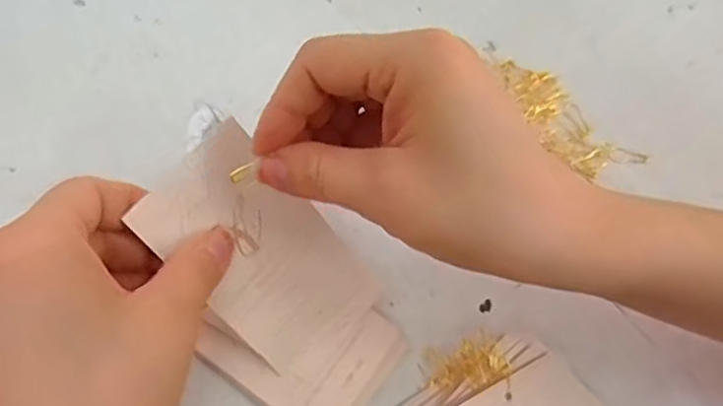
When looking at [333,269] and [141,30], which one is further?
[141,30]

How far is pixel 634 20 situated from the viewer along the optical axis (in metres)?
0.391

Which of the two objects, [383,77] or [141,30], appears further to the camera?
[141,30]

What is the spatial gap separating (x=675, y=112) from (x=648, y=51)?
43 millimetres

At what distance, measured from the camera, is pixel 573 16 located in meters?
0.388

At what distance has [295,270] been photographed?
279 millimetres

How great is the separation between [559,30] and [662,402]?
0.709 feet

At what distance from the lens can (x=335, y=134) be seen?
25.0cm

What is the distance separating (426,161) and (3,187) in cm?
23.8

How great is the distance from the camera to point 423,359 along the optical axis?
29.2cm

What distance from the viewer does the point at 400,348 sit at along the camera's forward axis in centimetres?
29.1

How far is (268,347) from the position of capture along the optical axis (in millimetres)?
273

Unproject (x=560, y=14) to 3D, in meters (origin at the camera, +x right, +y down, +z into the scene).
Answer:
(0.121, -0.115, 0.391)

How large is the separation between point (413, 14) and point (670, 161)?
0.169 meters

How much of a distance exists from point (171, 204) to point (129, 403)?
0.083 m

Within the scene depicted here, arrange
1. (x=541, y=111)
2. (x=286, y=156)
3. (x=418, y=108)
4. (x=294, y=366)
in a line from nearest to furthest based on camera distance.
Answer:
(x=418, y=108) → (x=286, y=156) → (x=294, y=366) → (x=541, y=111)

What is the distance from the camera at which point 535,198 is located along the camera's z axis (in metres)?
0.199

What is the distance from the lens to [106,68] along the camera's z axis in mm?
360

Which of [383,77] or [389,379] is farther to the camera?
[389,379]

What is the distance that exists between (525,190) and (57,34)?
29.5cm

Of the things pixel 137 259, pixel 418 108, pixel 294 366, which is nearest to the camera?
pixel 418 108

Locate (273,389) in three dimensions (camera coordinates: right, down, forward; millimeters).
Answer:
(-38, 79, 274)

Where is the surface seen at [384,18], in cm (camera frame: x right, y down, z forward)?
(1.4, -11.1, 38.8)
